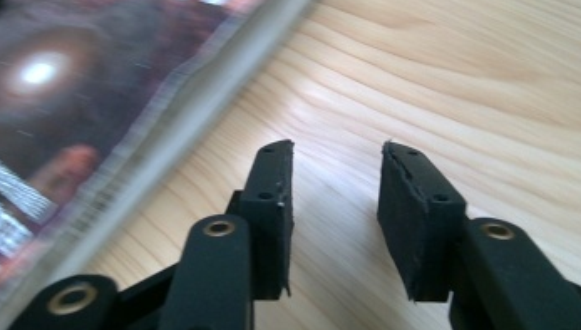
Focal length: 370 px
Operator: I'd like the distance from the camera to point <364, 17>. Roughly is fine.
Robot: 15 centimeters
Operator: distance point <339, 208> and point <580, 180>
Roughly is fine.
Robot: 8 centimeters
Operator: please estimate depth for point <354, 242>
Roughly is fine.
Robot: 11 centimeters
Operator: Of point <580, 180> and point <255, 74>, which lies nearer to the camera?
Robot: Point <580, 180>
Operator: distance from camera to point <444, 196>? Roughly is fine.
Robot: 7 centimeters
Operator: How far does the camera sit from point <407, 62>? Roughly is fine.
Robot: 14 centimeters
